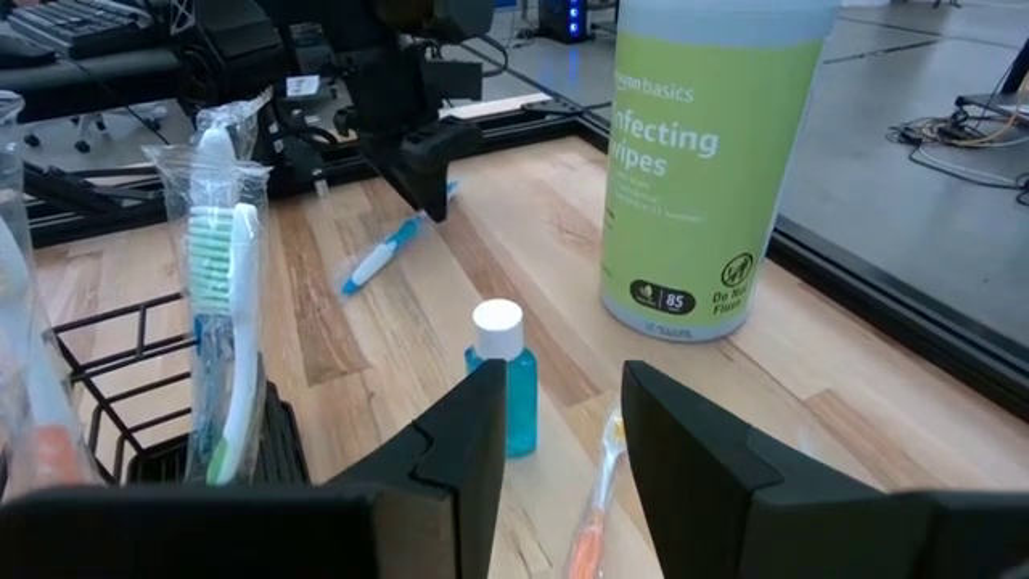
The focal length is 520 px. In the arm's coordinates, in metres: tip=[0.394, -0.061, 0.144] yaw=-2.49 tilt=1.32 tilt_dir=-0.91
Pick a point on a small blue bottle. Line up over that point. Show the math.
Small blue bottle: at (499, 312)
Where the gripper would land: below the picture
Error right in the picture: about -0.021 m
Error up in the picture: about 0.109 m
Picture right, in the arm's axes = (cos(yaw), sin(yaw)) = (cos(-2.49), sin(-2.49)) = (-0.795, -0.606)
Picture up, in the arm's axes = (-sin(yaw), cos(yaw)) = (0.606, -0.795)
Move = error right * picture right + error up * picture up = -0.021 * (-0.795, -0.606) + 0.109 * (0.606, -0.795) = (0.083, -0.074) m
Target = tip + move = (0.394, -0.061) + (0.083, -0.074) = (0.477, -0.135) m
Distance to move = sqrt(0.083^2 + (-0.074)^2) = 0.111 m
Lined up before the move (within 0.02 m)? 0.111 >= 0.02, so no
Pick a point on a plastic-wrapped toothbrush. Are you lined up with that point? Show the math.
Plastic-wrapped toothbrush: at (587, 547)
Where the gripper would land: below the picture
Error right in the picture: about 0.015 m
Error up in the picture: about 0.049 m
Picture right, in the arm's axes = (cos(yaw), sin(yaw)) = (cos(-2.49), sin(-2.49)) = (-0.795, -0.606)
Picture up, in the arm's axes = (-sin(yaw), cos(yaw)) = (0.606, -0.795)
Move = error right * picture right + error up * picture up = 0.015 * (-0.795, -0.606) + 0.049 * (0.606, -0.795) = (0.018, -0.048) m
Target = tip + move = (0.394, -0.061) + (0.018, -0.048) = (0.412, -0.109) m
Distance to move = sqrt(0.018^2 + (-0.048)^2) = 0.051 m
Lined up (within 0.02 m)? 0.051 >= 0.02, so no
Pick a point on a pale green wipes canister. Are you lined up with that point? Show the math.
Pale green wipes canister: at (716, 63)
Where the gripper would land: below the picture
Error right in the picture: about 0.085 m
Error up in the picture: about 0.182 m
Picture right, in the arm's axes = (cos(yaw), sin(yaw)) = (cos(-2.49), sin(-2.49)) = (-0.795, -0.606)
Picture up, in the arm's axes = (-sin(yaw), cos(yaw)) = (0.606, -0.795)
Move = error right * picture right + error up * picture up = 0.085 * (-0.795, -0.606) + 0.182 * (0.606, -0.795) = (0.043, -0.196) m
Target = tip + move = (0.394, -0.061) + (0.043, -0.196) = (0.437, -0.257) m
Distance to move = sqrt(0.043^2 + (-0.196)^2) = 0.201 m
Lined up (within 0.02 m)? 0.201 >= 0.02, so no
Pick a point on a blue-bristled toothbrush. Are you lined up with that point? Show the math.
Blue-bristled toothbrush: at (380, 256)
Where the gripper would land: below the picture
Error right in the picture: about -0.128 m
Error up in the picture: about 0.287 m
Picture right, in the arm's axes = (cos(yaw), sin(yaw)) = (cos(-2.49), sin(-2.49)) = (-0.795, -0.606)
Picture up, in the arm's axes = (-sin(yaw), cos(yaw)) = (0.606, -0.795)
Move = error right * picture right + error up * picture up = -0.128 * (-0.795, -0.606) + 0.287 * (0.606, -0.795) = (0.276, -0.151) m
Target = tip + move = (0.394, -0.061) + (0.276, -0.151) = (0.670, -0.212) m
Distance to move = sqrt(0.276^2 + (-0.151)^2) = 0.315 m
Lined up (within 0.02 m)? 0.315 >= 0.02, so no
